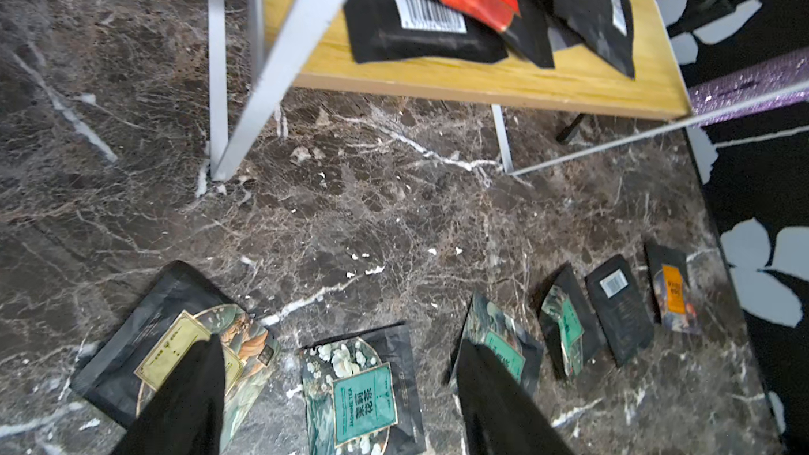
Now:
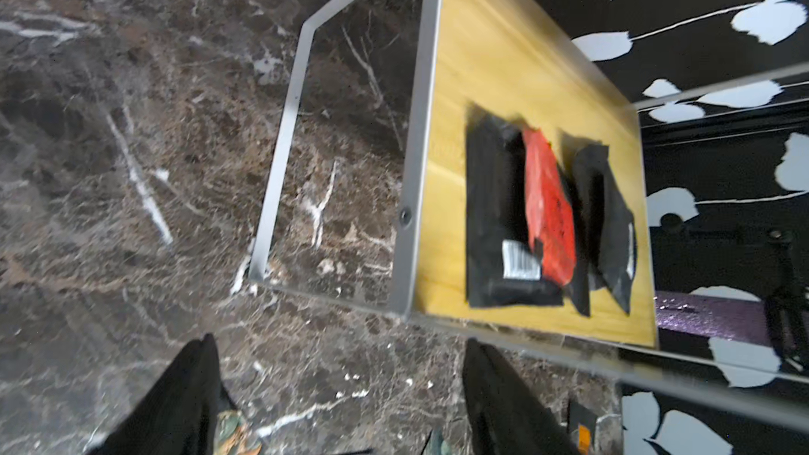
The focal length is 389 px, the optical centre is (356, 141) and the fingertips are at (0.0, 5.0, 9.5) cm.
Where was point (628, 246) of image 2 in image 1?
out of view
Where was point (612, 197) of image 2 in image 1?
out of view
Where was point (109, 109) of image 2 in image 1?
[14, 48]
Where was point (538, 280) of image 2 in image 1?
[465, 33]
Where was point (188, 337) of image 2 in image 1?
[161, 244]
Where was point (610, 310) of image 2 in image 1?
[602, 74]
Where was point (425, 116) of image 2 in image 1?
out of view
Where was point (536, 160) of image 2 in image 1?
out of view
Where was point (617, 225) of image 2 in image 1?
out of view
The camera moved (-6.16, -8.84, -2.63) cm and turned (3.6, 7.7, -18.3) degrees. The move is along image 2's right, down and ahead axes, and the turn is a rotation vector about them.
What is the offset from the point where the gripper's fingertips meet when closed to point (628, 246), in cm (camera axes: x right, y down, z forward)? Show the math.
Match in image 1: out of view, so can't triangulate
Estimated depth ≈ 27.6 cm
Right of the camera ≈ 19.4 cm
Down from the camera ≈ 7.0 cm
Offset = (right, down, depth) - fingertips = (19.4, 7.0, 27.6) - (0.0, 5.0, 9.5) = (19.4, 2.0, 18.1) cm
Between the fingers? no
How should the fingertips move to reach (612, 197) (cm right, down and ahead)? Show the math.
Match in image 1: out of view, so can't triangulate
Estimated depth ≈ 25.9 cm
Right of the camera ≈ 17.1 cm
Down from the camera ≈ 3.5 cm
Offset = (right, down, depth) - fingertips = (17.1, 3.5, 25.9) - (0.0, 5.0, 9.5) = (17.1, -1.5, 16.4) cm
Between the fingers? no
